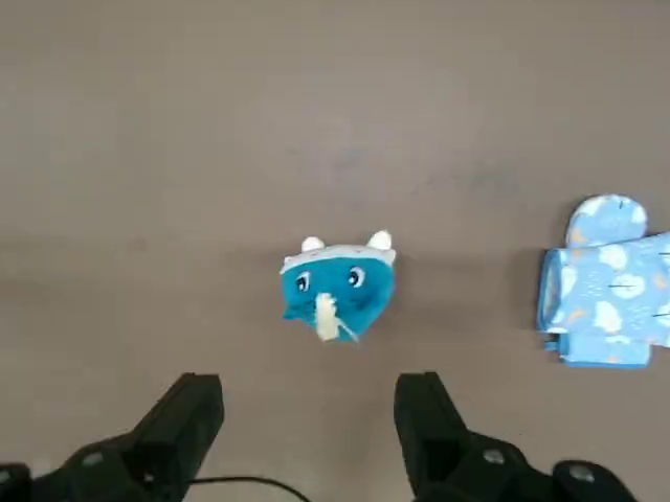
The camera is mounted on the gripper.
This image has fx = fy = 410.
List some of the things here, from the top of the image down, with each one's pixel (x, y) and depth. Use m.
- blue plush toy: [339, 291], 0.450 m
- blue plush toy: [604, 297], 0.600 m

